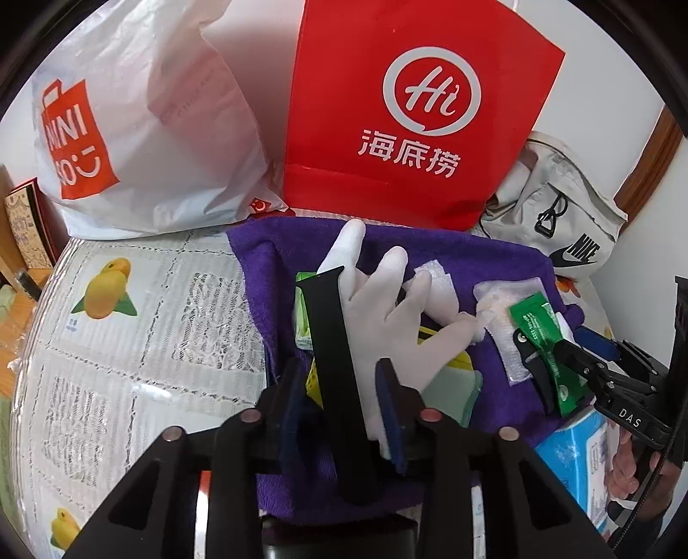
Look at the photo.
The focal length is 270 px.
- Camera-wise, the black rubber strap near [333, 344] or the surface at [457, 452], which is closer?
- Should be the surface at [457, 452].
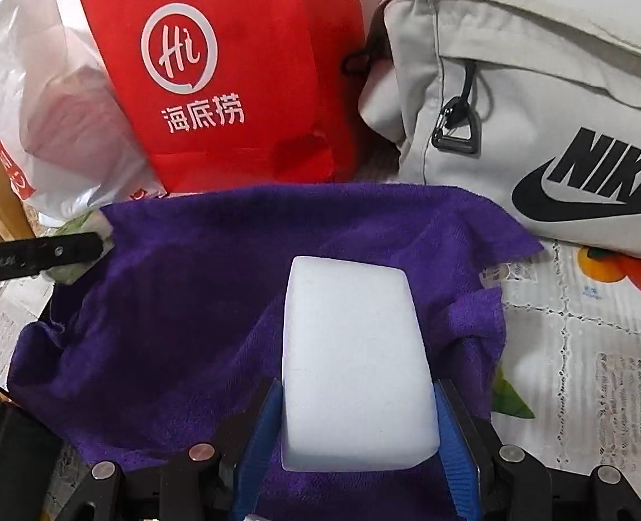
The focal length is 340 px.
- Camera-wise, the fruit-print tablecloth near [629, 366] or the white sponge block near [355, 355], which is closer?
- Should be the white sponge block.
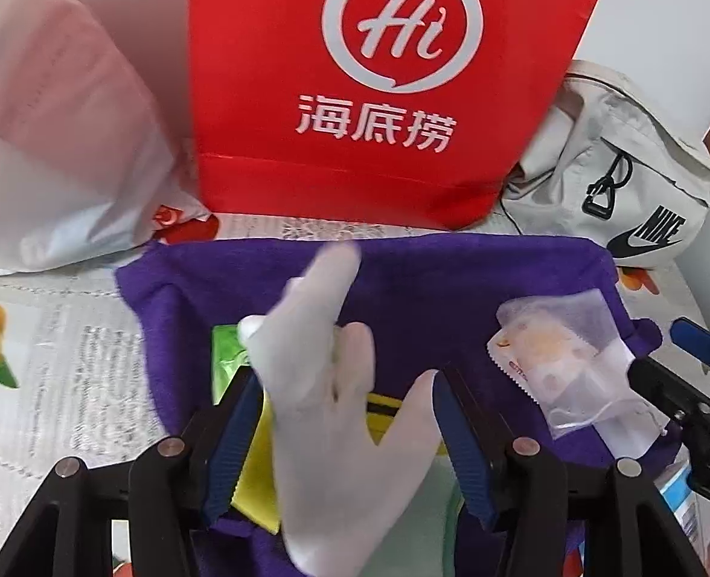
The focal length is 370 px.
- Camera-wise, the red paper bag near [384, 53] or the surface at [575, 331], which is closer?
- Should be the red paper bag near [384, 53].
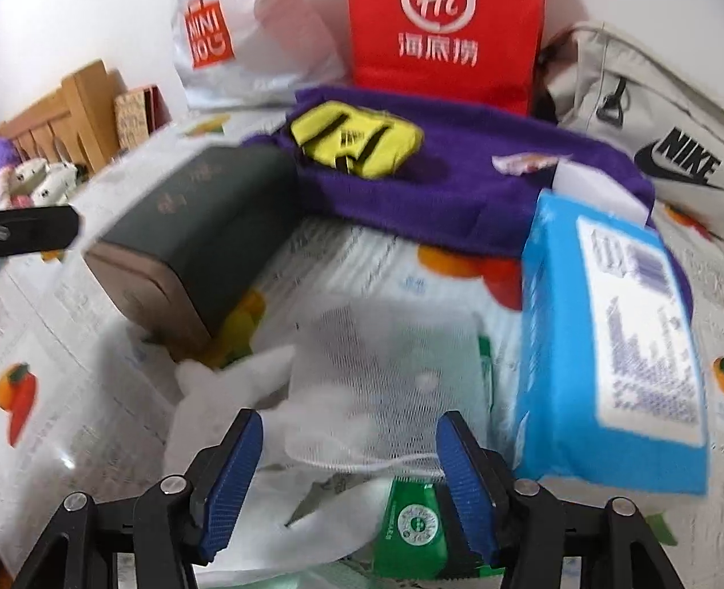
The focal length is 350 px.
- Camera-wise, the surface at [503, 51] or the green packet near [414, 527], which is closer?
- Should be the green packet near [414, 527].
